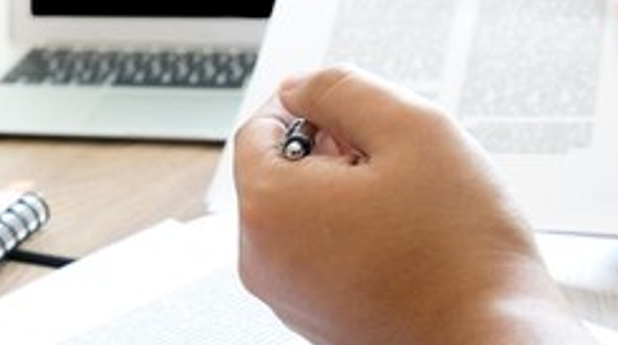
The laptop keyboard or the white paper document seen at (493, 1): which one is nearer the camera? Tell me briefly.
=> the white paper document
